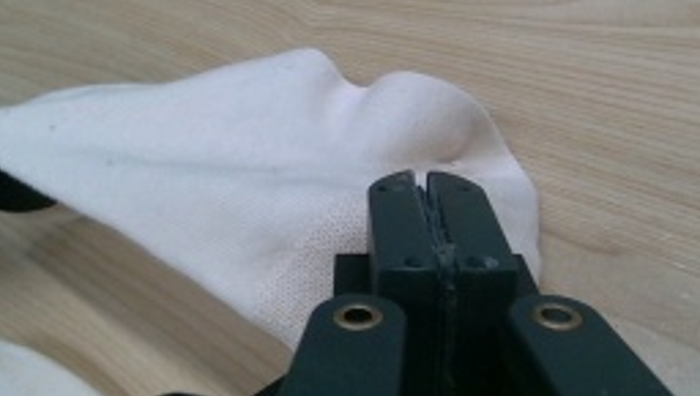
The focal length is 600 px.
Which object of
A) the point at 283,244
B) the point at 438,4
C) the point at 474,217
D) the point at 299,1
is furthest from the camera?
the point at 299,1

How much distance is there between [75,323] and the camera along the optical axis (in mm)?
176

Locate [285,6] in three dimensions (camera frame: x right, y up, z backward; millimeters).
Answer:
(-27, 80, -249)

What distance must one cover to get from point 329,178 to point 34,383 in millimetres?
94

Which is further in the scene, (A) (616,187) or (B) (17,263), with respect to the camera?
(B) (17,263)

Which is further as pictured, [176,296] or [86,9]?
[86,9]

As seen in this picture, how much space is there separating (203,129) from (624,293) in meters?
0.112

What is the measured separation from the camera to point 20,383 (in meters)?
0.155

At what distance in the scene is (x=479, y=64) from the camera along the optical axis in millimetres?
194

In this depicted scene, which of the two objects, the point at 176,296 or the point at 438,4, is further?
the point at 438,4

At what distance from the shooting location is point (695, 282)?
0.131 meters

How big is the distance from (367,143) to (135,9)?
184 millimetres

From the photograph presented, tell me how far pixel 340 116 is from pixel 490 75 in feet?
0.190

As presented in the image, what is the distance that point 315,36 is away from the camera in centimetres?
22.9

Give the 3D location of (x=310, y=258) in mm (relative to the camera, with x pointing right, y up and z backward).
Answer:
(-8, -12, -123)

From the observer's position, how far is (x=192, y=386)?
15.2 cm

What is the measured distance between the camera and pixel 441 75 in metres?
0.196

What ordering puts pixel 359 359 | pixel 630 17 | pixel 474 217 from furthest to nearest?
pixel 630 17 > pixel 474 217 > pixel 359 359

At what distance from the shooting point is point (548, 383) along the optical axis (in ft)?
0.197

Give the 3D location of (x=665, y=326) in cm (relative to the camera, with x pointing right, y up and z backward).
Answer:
(6.9, -2.8, -12.7)

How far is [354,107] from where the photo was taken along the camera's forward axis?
0.539 feet

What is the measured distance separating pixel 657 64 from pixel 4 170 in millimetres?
186

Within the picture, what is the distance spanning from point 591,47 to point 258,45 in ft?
0.411
